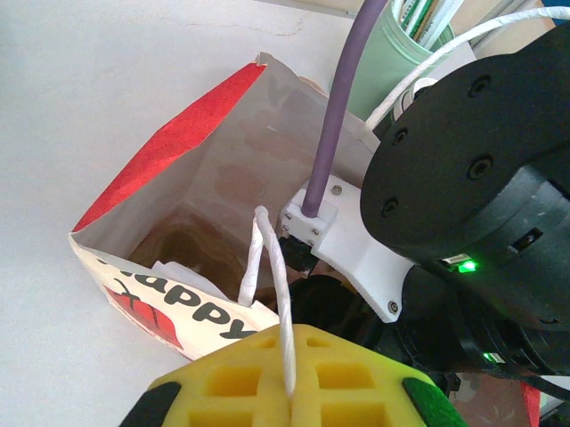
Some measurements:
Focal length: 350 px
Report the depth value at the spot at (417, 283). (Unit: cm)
17.0 centimetres
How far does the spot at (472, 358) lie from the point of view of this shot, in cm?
14.7 centimetres
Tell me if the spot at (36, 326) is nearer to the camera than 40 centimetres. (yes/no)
yes
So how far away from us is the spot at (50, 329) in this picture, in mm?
305 millimetres
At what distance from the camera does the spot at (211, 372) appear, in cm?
6.8 centimetres
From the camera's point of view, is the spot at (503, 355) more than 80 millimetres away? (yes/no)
yes
